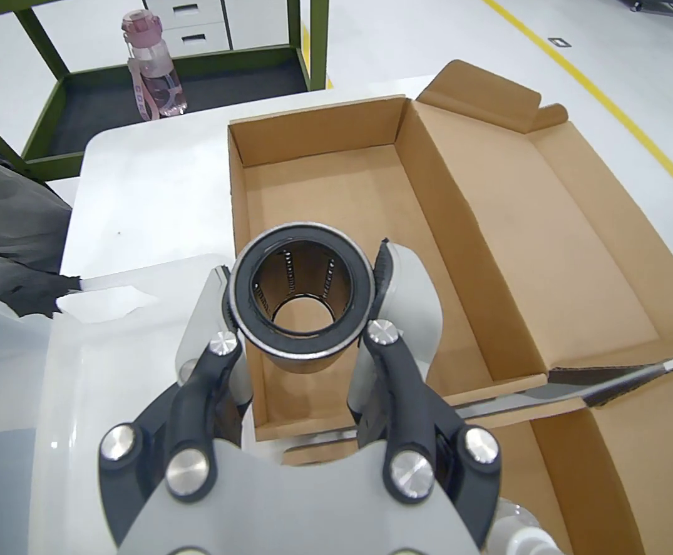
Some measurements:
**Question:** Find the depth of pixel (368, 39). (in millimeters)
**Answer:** 1618 millimeters

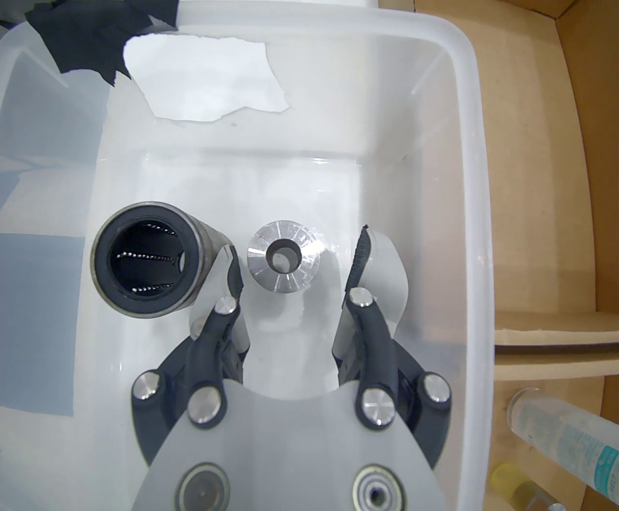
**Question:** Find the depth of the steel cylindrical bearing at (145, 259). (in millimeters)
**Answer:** 117 millimeters

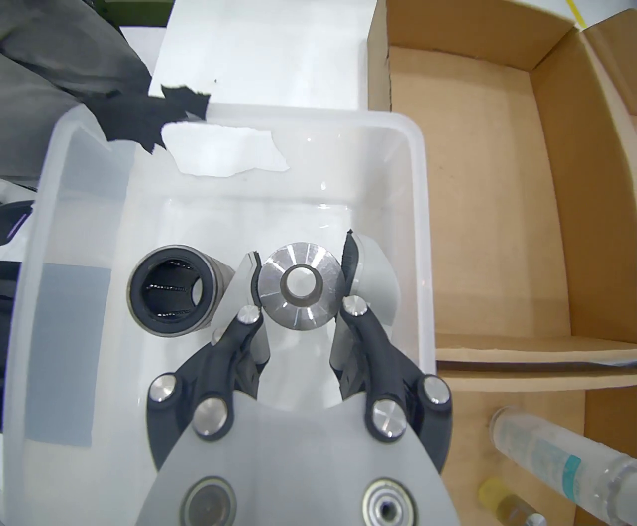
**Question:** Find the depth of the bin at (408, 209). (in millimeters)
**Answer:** 124 millimeters

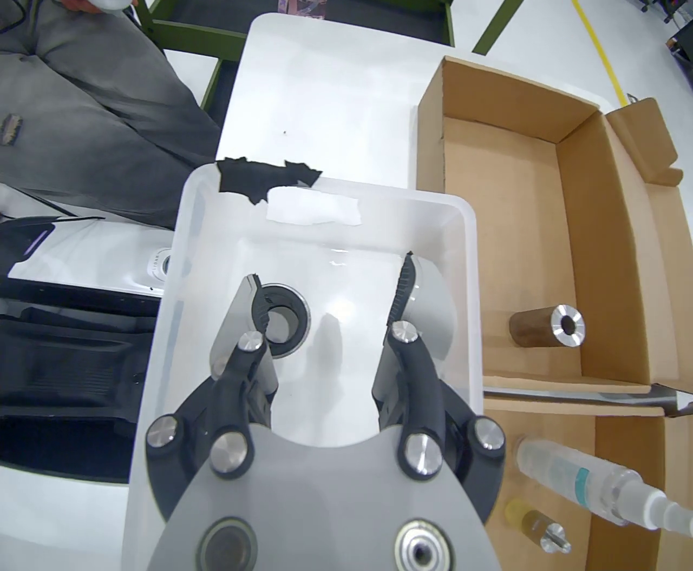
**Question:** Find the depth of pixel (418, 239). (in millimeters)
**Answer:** 238 millimeters

